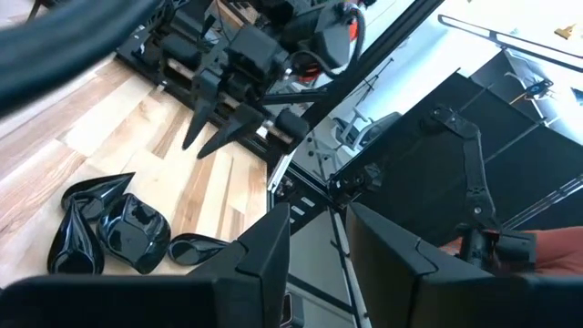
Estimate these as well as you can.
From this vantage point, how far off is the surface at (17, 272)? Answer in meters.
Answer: 0.27 meters
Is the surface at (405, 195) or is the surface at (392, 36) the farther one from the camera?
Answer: the surface at (405, 195)
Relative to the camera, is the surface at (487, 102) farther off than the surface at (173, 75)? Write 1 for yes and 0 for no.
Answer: 1
